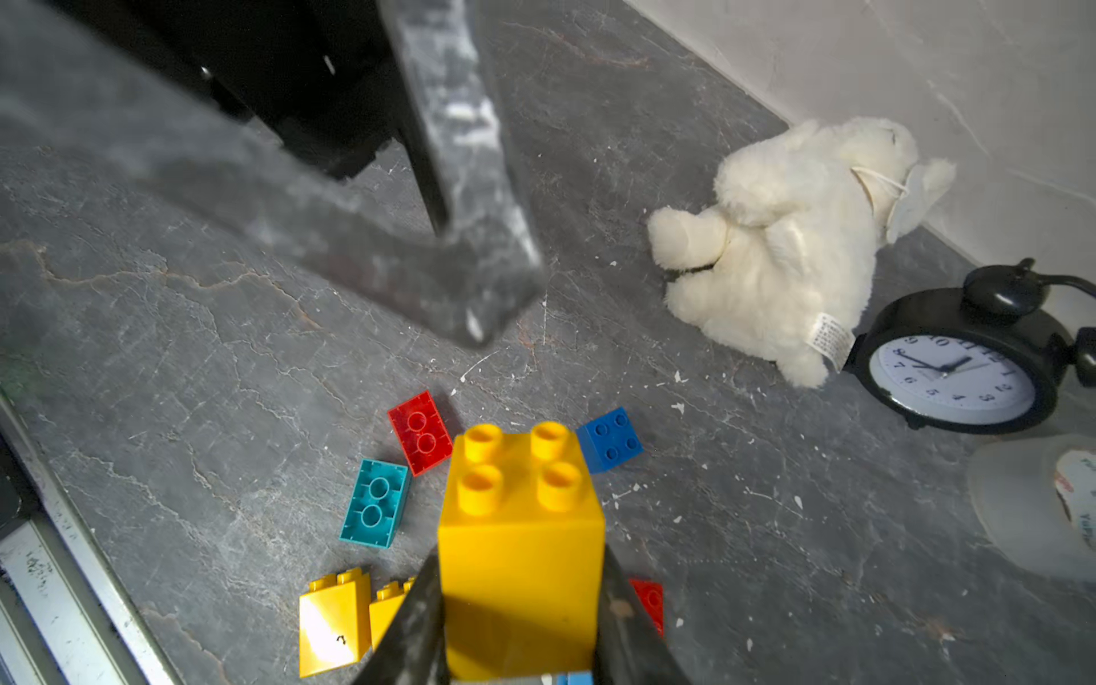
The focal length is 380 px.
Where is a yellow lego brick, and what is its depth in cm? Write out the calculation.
Pixel: (523, 519)
Edges: (439, 554), (603, 548)
Size in the image = sqrt((603 - 439)^2 + (554 - 548)^2) = 164 px
True size: about 3.0 cm
Depth = focal length * true size / size in the image = 380 * 3.0 / 164 = 7.0 cm
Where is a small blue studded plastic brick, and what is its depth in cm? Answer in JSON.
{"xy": [378, 498], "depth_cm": 25.1}
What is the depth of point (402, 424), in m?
0.270
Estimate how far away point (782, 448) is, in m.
0.314
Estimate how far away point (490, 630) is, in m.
0.074
